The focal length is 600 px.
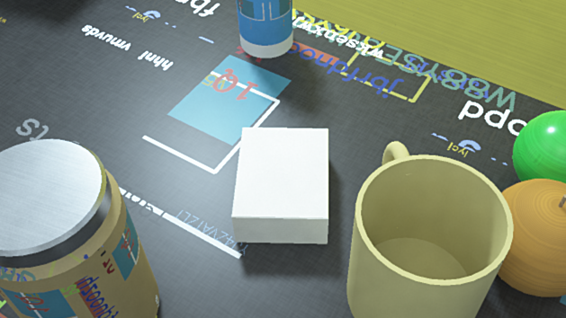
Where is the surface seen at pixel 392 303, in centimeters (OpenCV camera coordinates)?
(6.2, 8.1, 33.3)

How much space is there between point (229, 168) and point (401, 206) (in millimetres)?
149

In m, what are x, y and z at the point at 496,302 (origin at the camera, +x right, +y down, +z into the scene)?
(0.143, 0.097, 0.395)

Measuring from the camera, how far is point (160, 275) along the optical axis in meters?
0.417

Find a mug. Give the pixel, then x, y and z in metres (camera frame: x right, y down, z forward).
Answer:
[428, 241], at (0.104, 0.059, 0.421)

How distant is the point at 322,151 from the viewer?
1.446 ft

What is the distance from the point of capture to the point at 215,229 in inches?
17.30

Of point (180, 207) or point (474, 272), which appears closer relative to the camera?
point (474, 272)

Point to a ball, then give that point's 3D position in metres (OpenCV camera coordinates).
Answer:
(562, 150), at (0.192, -0.006, 0.400)

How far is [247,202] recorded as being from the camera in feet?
1.356

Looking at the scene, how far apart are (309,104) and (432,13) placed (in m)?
0.511

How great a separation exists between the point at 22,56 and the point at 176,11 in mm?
152

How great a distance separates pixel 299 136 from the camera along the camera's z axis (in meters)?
0.451

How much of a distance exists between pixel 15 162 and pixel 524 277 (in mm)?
298

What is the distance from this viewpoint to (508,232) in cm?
32.1

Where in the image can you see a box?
[282,186]

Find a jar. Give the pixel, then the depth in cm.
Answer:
(60, 249), 28.5 cm

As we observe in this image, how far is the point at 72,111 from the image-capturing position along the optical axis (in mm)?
521

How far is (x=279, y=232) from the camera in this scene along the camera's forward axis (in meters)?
0.418
